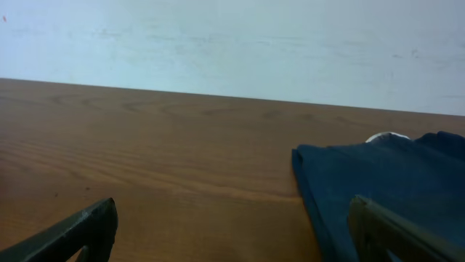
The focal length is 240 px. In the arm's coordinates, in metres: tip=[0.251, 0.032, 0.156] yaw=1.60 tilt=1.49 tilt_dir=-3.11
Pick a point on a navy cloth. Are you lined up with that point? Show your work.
Navy cloth: pixel (404, 172)
Spot straight below the gripper: below the picture
Offset right in the picture ≈ 0.228 m
Offset up in the picture ≈ 0.179 m
Picture right, in the arm's axes = (cos(yaw), sin(yaw)) = (cos(1.60), sin(1.60)) = (-0.029, 1.000)
Picture up, in the arm's axes = (-sin(yaw), cos(yaw)) = (-1.000, -0.029)
Move = offset right * picture right + offset up * picture up = 0.228 * (-0.029, 1.000) + 0.179 * (-1.000, -0.029) = (-0.186, 0.223) m
New position = tip + move = (0.251, 0.032) + (-0.186, 0.223) = (0.065, 0.255) m
Length of the move = sqrt((-0.186)^2 + 0.223^2) = 0.290 m
Lined up (within 0.02 m)? 0.290 >= 0.02, so no
